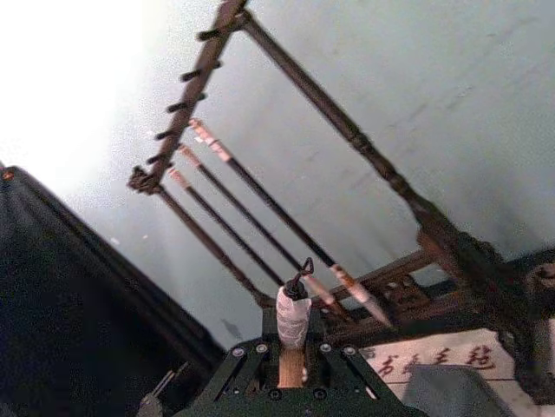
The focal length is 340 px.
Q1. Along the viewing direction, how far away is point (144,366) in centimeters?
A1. 94.5 cm

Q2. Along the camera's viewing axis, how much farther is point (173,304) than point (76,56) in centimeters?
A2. 43.4 cm

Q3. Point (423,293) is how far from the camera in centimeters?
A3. 28.7 cm

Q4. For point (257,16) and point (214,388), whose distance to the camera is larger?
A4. point (257,16)

